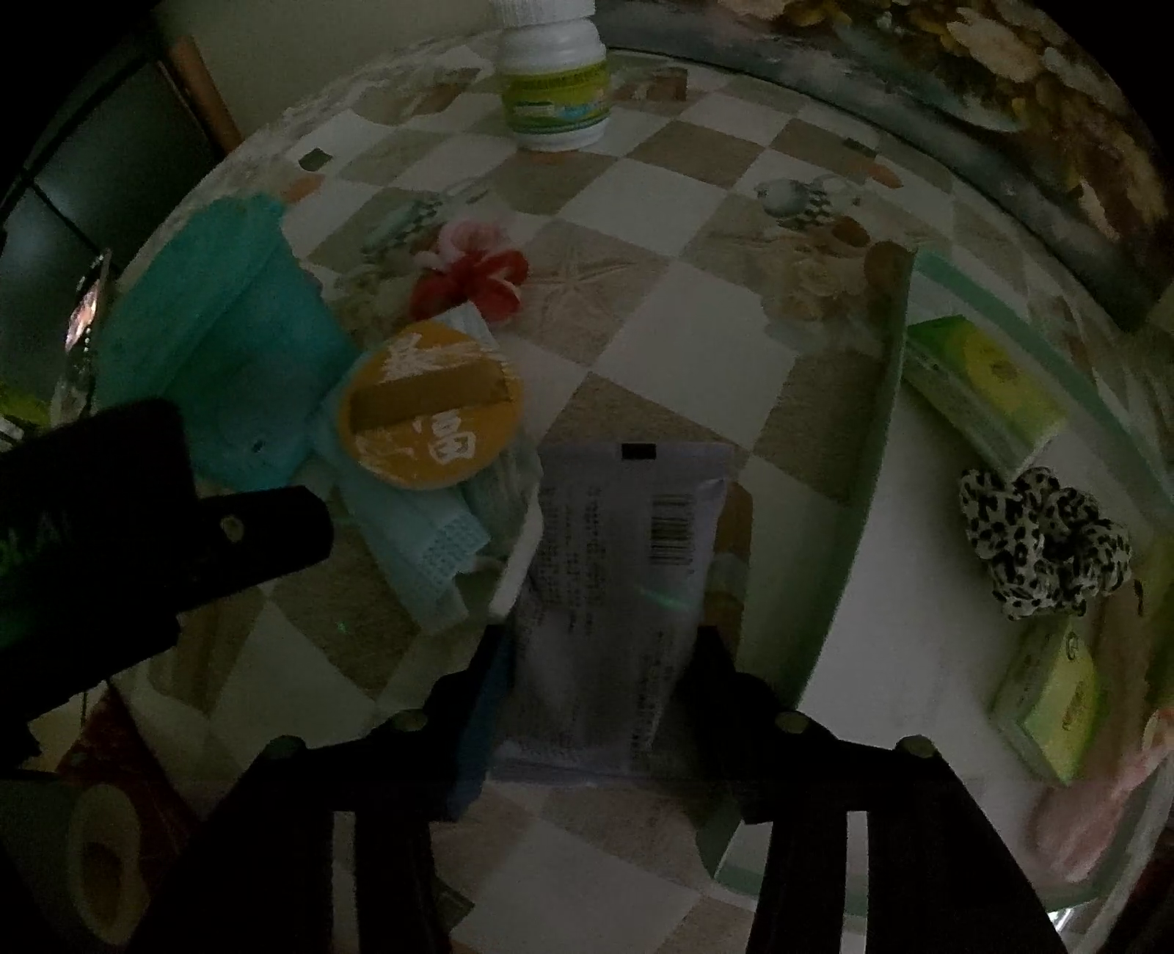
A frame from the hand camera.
Does moving the pale lilac soft packet at 617,588 a short way to the right in the image take it farther from the round orange lid at 430,404?
A: yes
B: no
A
If this image were rotated 180 degrees, on which side of the round orange lid at 430,404 would the pale lilac soft packet at 617,588 be, right or left?
A: right
B: left
B
